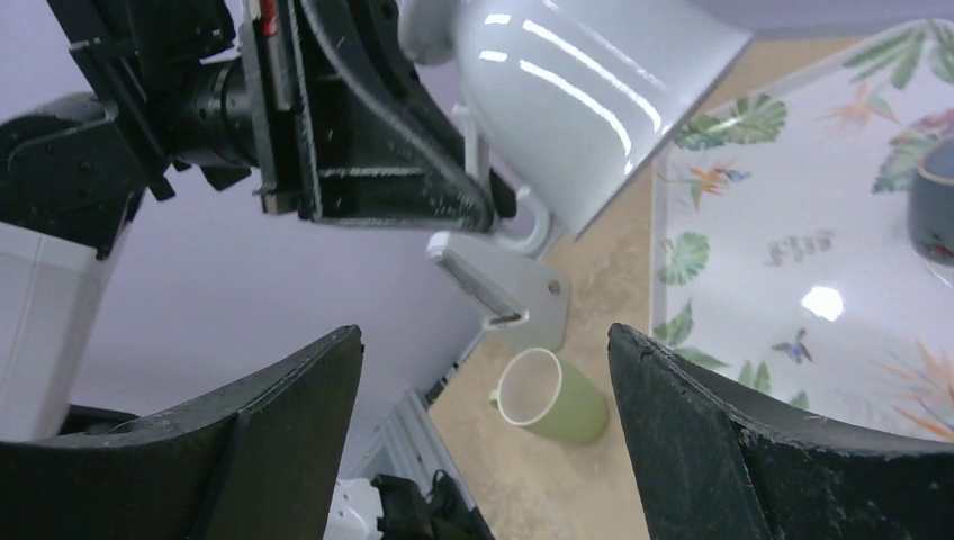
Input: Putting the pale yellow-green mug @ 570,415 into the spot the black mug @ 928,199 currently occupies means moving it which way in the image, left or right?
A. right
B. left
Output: A.
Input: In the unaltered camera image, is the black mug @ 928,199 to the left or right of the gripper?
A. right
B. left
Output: A.
